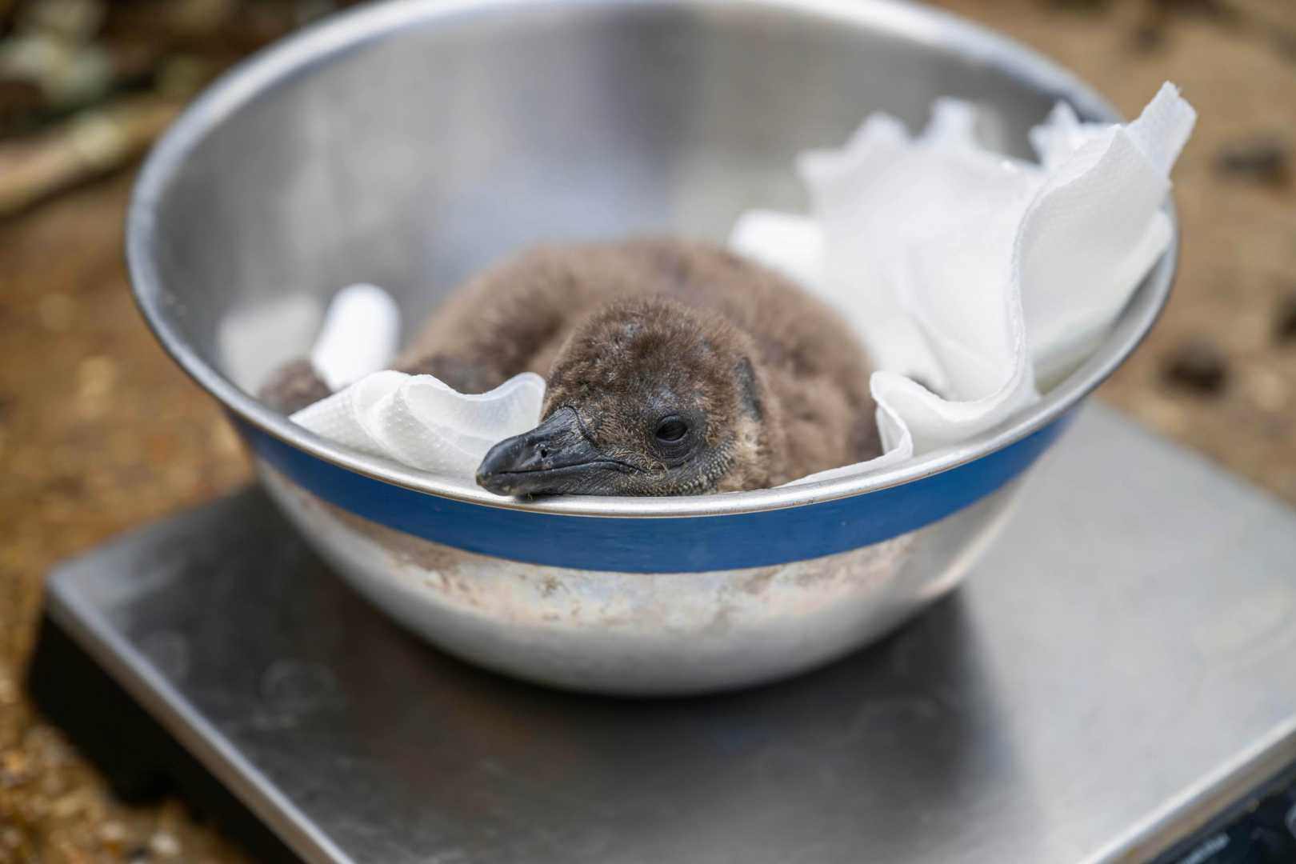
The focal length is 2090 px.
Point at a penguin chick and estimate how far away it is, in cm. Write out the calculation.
Pixel: (654, 370)
Edges: (280, 385), (871, 401)
Apparent span = √((871 - 280)² + (401 - 385)²) = 591 px
Real span ≈ 13.5 cm
Distance from the camera = focal length · real span / apparent span = 2090 · 13.5 / 591 = 47.7 cm
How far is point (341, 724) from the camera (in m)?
0.505
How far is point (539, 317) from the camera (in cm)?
52.7
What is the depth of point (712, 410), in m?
0.457
